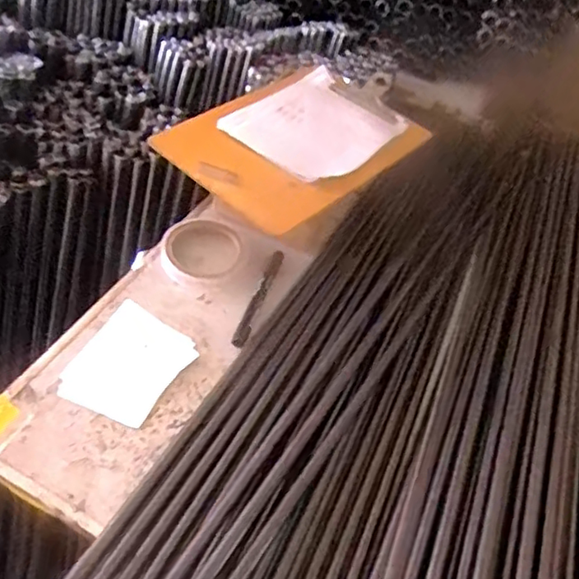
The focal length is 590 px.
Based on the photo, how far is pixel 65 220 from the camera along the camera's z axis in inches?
33.90

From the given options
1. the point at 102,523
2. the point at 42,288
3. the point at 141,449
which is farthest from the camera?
the point at 42,288

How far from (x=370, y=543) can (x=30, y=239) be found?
616 millimetres

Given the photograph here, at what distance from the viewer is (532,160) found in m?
0.87

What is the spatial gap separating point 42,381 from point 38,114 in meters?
0.56

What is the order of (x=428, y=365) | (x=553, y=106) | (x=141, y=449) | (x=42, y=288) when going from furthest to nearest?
(x=553, y=106) → (x=42, y=288) → (x=428, y=365) → (x=141, y=449)

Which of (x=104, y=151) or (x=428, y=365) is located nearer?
(x=428, y=365)

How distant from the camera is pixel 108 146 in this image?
0.90 meters

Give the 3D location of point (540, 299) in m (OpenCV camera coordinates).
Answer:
(0.286, 0.012, 0.668)

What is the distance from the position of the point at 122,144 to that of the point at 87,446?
0.55 metres

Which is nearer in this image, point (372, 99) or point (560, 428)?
point (560, 428)

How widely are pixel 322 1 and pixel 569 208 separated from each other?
21.71 inches

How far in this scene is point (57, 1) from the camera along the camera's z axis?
39.23 inches

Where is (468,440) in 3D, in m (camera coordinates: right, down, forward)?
(0.166, 0.140, 0.545)

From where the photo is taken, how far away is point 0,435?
500 millimetres

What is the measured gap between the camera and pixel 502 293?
2.198 ft

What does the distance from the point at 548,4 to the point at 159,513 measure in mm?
913

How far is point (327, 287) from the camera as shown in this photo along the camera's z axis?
0.66 m

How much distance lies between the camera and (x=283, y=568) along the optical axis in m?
0.45

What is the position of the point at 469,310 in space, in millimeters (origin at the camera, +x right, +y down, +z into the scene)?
(199, 23, 650)

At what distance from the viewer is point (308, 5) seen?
1027 millimetres

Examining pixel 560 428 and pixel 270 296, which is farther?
pixel 270 296

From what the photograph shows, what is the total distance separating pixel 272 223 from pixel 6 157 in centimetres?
46.7
